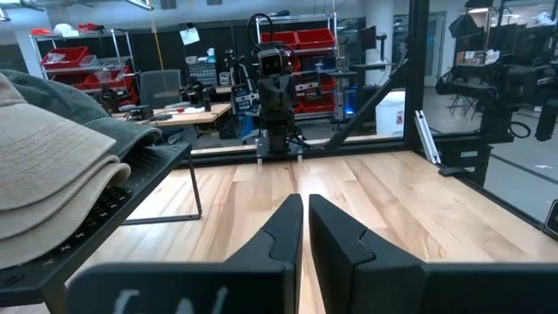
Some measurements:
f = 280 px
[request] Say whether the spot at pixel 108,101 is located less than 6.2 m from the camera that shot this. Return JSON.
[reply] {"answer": true}
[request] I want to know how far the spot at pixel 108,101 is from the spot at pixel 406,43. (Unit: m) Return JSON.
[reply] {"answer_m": 2.62}
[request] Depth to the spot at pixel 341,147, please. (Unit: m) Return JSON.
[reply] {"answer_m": 0.77}
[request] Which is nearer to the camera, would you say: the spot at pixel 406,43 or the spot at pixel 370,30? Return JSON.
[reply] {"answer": "spot at pixel 406,43"}
